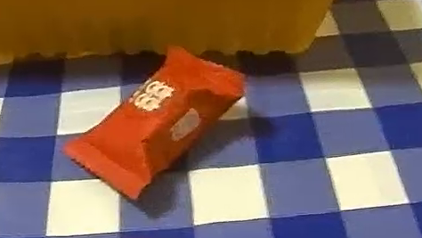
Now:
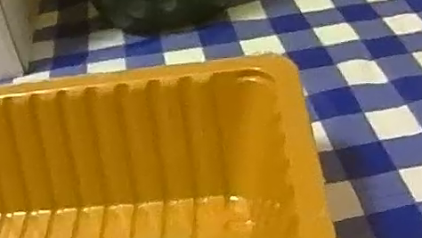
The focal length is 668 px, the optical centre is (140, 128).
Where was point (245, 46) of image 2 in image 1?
out of view
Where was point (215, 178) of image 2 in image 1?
out of view
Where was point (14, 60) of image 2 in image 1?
out of view
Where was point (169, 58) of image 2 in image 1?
out of view
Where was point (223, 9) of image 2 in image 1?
out of view
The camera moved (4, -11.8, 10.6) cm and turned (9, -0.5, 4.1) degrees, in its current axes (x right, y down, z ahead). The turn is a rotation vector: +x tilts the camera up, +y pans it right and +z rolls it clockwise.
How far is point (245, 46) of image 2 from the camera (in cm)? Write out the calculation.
Same point in image 1: out of view, so can't triangulate
Depth by eye ~ 47.0 cm
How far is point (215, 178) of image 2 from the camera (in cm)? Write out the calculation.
Same point in image 1: out of view, so can't triangulate
Depth by eye ~ 33.8 cm
